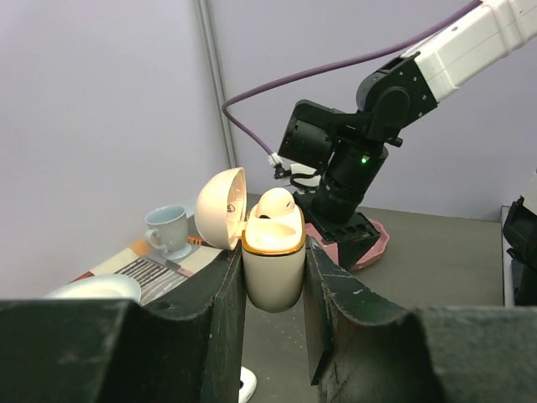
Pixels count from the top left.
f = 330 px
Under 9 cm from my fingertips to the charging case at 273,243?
yep

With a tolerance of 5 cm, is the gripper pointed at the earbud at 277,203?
yep

